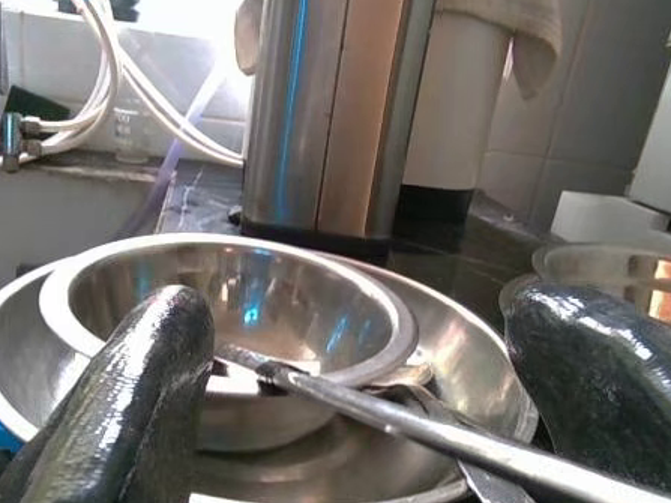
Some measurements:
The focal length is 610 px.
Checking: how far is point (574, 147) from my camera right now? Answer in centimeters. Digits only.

71.7

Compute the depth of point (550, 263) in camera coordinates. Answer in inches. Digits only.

11.2

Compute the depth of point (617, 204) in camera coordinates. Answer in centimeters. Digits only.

56.4

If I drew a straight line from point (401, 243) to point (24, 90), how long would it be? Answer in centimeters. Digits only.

38.8

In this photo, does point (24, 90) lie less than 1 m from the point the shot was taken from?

Yes

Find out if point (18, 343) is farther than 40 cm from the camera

No

